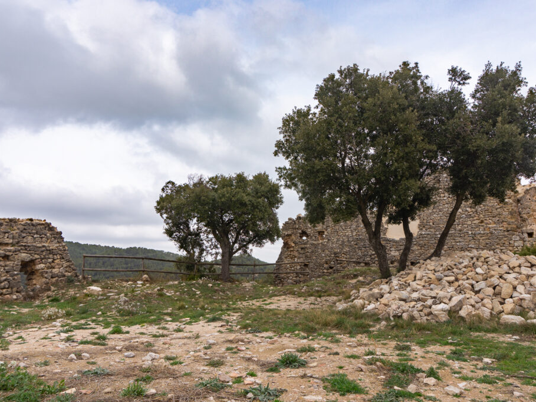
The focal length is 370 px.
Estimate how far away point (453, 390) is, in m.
5.141
